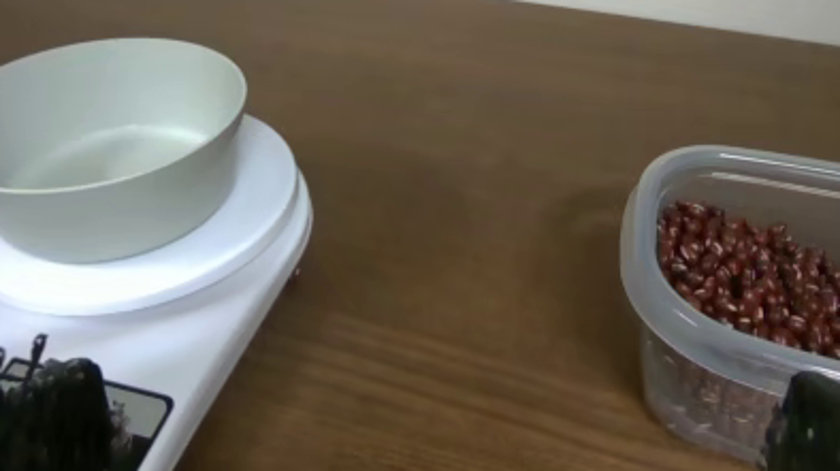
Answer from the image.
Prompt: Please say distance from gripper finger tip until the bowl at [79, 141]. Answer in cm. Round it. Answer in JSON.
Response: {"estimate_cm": 30}

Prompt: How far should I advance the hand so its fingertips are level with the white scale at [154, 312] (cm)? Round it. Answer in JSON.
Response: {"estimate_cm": 15}

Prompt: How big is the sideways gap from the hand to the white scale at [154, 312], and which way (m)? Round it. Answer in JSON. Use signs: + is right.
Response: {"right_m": -0.12}

